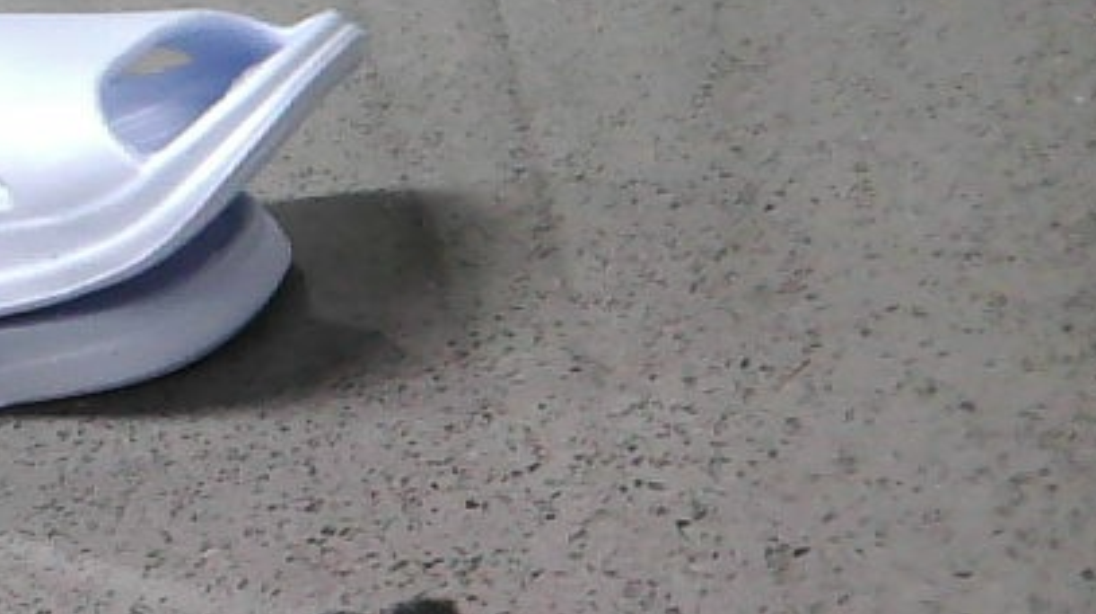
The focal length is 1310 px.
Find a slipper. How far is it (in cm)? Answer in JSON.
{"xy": [6, 162], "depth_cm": 29.6}
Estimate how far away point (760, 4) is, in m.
0.425
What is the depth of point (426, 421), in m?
0.303
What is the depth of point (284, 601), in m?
0.270
